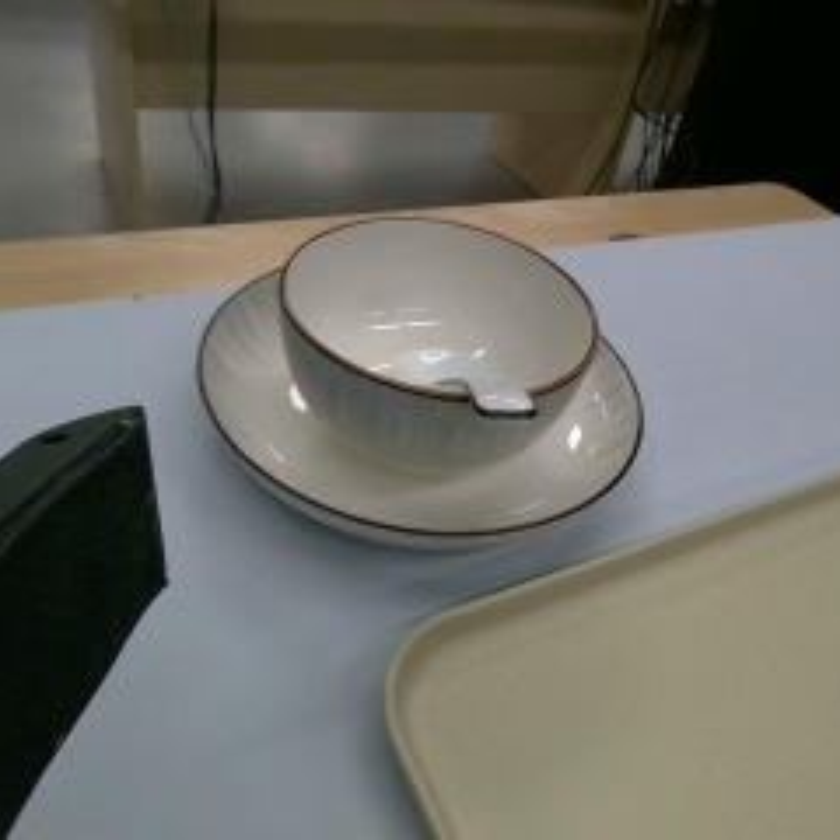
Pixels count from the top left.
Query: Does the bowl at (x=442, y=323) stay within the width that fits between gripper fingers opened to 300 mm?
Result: Yep
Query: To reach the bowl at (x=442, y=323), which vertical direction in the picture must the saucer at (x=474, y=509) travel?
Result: up
